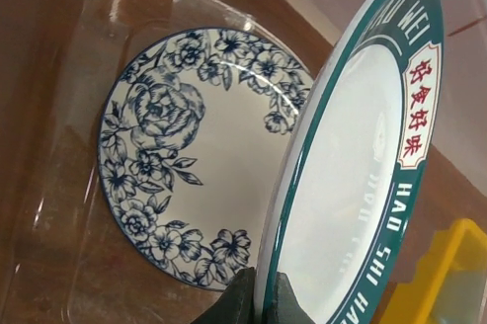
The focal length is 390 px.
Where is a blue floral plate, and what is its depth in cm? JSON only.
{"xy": [201, 113], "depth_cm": 31.8}
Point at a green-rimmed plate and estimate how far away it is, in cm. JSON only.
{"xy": [345, 192], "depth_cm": 21.2}
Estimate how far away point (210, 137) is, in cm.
32.3
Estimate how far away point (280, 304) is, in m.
0.106
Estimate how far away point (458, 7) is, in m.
0.267
